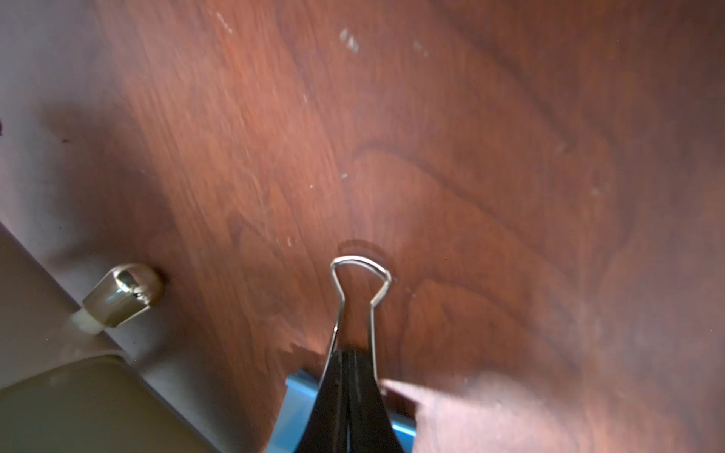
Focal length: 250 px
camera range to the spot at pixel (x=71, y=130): 128 mm.
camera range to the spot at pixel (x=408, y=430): 90 mm.
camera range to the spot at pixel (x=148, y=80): 98 mm.
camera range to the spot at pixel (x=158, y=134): 104 mm.
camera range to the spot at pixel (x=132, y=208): 126 mm.
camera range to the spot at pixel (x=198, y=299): 126 mm.
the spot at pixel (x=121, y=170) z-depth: 121 mm.
